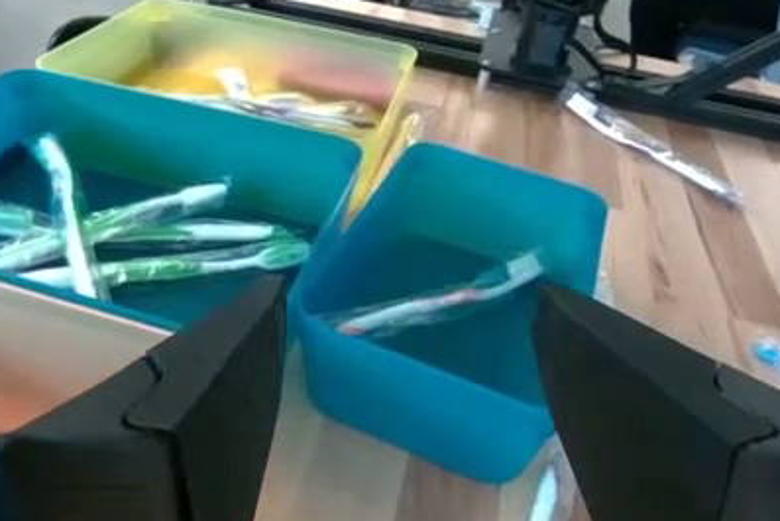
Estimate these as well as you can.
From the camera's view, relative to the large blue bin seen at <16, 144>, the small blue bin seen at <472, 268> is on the right.
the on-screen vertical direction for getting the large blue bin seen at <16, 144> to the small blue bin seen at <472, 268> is down
